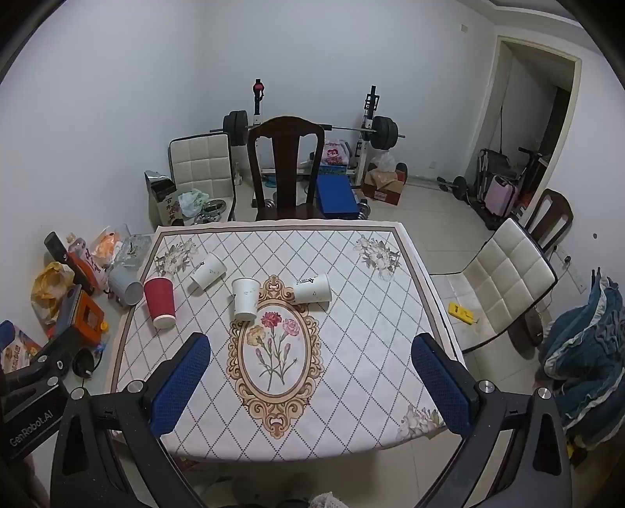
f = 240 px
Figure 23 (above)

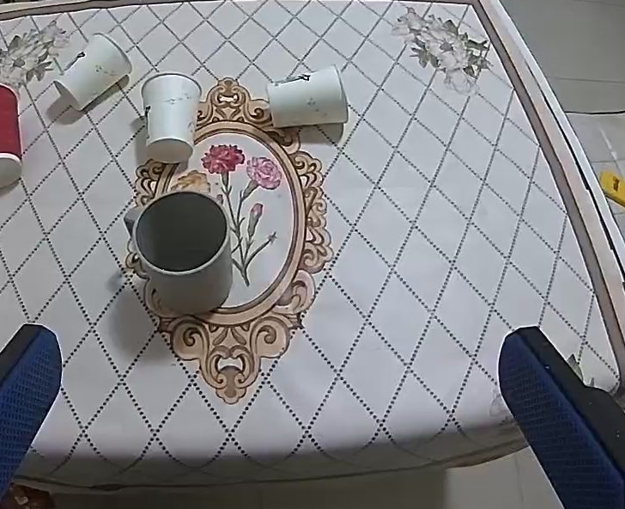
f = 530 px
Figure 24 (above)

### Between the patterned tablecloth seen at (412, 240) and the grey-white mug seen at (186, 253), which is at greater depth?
patterned tablecloth

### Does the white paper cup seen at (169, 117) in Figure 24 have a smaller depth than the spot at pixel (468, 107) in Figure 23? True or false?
True

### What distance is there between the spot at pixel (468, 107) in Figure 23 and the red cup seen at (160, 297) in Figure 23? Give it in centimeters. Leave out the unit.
328

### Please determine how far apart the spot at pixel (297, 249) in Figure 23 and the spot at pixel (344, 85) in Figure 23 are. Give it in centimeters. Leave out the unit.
201

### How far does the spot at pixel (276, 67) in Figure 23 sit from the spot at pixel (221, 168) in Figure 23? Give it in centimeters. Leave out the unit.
122

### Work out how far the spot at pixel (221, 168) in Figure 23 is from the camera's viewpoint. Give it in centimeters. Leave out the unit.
136

